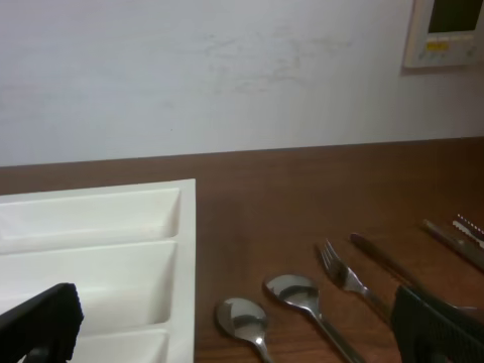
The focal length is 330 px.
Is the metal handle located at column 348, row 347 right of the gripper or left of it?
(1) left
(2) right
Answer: 2
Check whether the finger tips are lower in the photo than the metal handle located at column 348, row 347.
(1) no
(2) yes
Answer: 1
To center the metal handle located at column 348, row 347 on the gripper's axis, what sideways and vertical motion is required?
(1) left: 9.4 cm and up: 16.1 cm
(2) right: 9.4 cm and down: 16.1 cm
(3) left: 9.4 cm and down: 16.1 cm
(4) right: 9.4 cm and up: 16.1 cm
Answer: 2
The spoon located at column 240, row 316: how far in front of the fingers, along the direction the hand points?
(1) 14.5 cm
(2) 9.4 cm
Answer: 1
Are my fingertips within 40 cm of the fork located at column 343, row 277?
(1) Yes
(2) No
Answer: 1
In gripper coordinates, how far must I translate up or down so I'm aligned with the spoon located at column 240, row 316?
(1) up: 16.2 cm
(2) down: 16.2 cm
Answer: 2
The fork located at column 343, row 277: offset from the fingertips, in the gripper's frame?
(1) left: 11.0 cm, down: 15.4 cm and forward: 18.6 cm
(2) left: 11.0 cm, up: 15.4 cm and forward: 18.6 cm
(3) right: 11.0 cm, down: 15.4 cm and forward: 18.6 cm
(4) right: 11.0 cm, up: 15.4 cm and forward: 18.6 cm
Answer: 3
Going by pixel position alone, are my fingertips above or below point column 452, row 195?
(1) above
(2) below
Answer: 2
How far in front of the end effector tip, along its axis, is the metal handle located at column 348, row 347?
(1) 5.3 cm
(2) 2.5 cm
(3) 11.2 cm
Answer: 3
